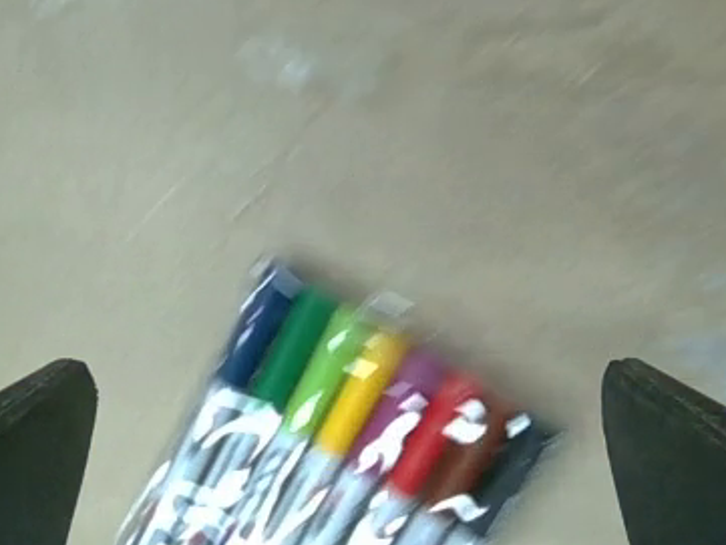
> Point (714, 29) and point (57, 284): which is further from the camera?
point (57, 284)
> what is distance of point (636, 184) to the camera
about 25.4 centimetres
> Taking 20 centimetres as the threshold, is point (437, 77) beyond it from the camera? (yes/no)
yes
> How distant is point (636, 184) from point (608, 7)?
about 5.1 centimetres
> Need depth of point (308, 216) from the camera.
about 27.4 centimetres
